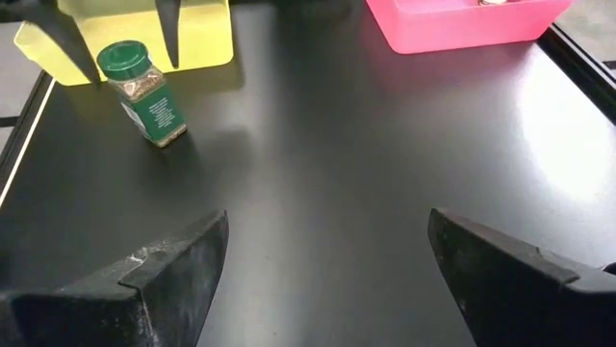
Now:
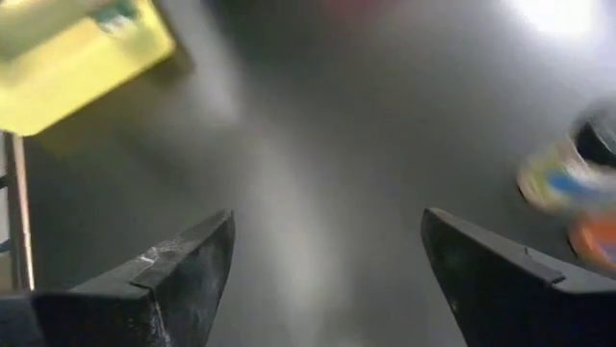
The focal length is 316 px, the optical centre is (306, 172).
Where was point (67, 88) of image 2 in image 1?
hidden
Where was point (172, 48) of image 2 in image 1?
[229, 60]
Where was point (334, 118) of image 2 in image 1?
[356, 178]
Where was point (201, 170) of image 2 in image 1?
[210, 178]
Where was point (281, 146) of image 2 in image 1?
[296, 185]
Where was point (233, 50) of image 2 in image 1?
[283, 84]
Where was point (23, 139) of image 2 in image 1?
[55, 84]
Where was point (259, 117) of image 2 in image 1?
[285, 150]
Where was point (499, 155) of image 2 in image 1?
hidden
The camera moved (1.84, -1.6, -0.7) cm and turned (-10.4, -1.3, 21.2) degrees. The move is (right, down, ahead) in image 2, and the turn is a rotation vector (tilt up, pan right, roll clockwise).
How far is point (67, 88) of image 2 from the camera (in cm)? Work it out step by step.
Same point in image 1: hidden, so can't triangulate
Depth by eye ≈ 38.5 cm
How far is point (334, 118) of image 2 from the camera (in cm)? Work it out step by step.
Same point in image 1: (356, 178)
Lens distortion: small
With the camera's turn undone = (356, 178) rotated by (10.4, 1.3, -21.2) degrees = (352, 101)
Shift in x = 352 − 334 = 18 px
Pixels from centre = 352 − 306 = 46 px
Depth = (focal length × move right − pixels from centre × move ahead) ÷ shift = (316 × 1.84 − 46 × (-0.7)) ÷ 18 = (581.44 − (-32.2)) ÷ 18 = 613.64 ÷ 18 = 34.1 cm
